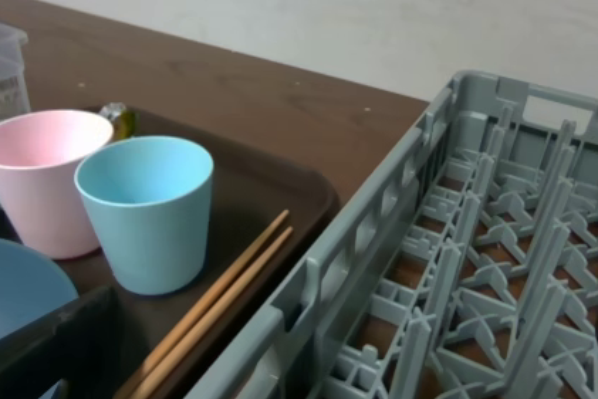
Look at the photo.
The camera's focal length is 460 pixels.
Quick sanity check: is the pinkish-white cup closer than 140 millimeters to the end effector tips?
(a) No
(b) Yes
a
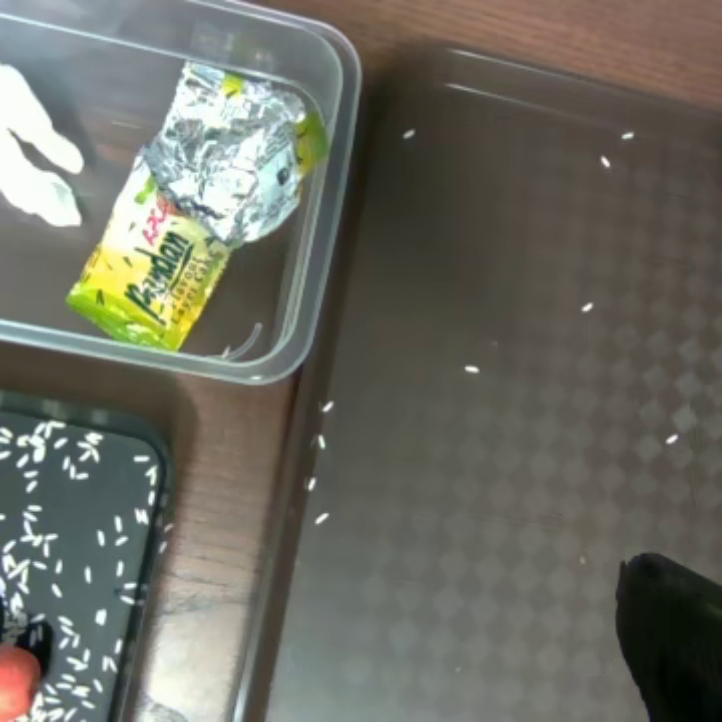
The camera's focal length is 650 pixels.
Quick sanity check: is the black tray at (570,402) closer than 200 millimeters to the end effector tips?
(a) No
(b) Yes
a
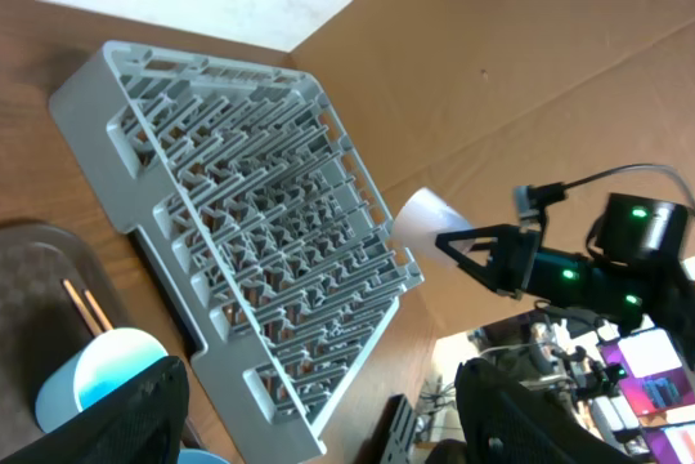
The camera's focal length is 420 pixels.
Quick sanity check: is the cup at (124,349) closer than 200 millimeters to the end effector tips?
(a) No
(b) Yes
a
